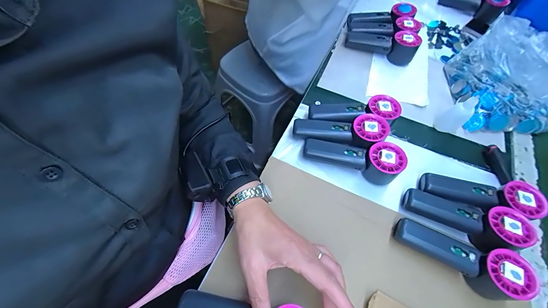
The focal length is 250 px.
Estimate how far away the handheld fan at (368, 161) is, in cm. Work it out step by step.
Edges: (304, 156), (408, 160)
Physical size ≈ 17.1 cm
Size in the image = √((408 − 304)² + (160 − 156)²) = 104 px
Distance = focal length × physical size ÷ size in the image = 250 × 17.1 ÷ 104 = 41.1 cm
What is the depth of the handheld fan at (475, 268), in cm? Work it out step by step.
Edges: (395, 239), (538, 283)
Physical size ≈ 20.3 cm
Size in the image = √((538 − 395)² + (283 − 239)²) = 150 px
Distance = focal length × physical size ÷ size in the image = 250 × 20.3 ÷ 150 = 33.8 cm
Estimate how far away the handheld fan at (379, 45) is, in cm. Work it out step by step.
Edges: (344, 44), (421, 44)
Physical size ≈ 17.7 cm
Size in the image = 421 − 344 = 77 px
Distance = focal length × physical size ÷ size in the image = 250 × 17.7 ÷ 77 = 57.5 cm
